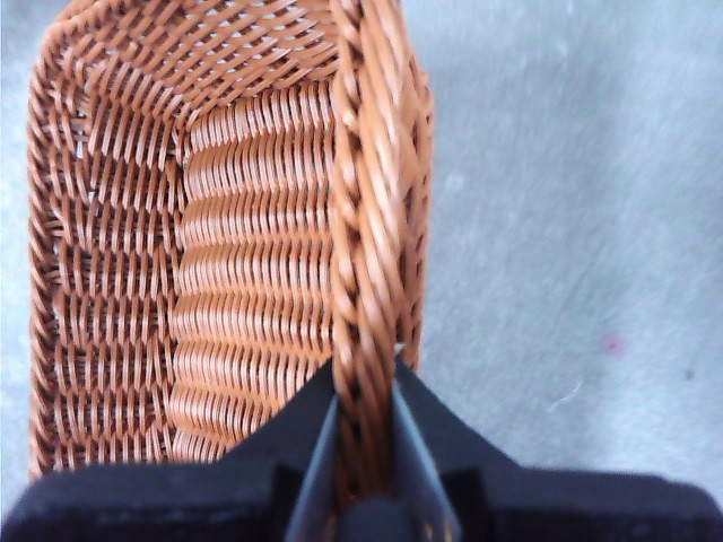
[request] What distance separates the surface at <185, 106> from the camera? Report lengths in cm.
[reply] About 25.3 cm.
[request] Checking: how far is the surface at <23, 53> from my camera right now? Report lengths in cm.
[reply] Depth: 40.4 cm.
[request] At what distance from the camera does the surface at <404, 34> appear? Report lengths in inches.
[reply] Around 4.6 in.
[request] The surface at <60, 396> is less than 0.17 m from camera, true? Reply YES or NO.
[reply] NO
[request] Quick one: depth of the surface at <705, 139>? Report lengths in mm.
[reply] Its depth is about 275 mm.
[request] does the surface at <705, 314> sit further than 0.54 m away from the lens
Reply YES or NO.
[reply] NO
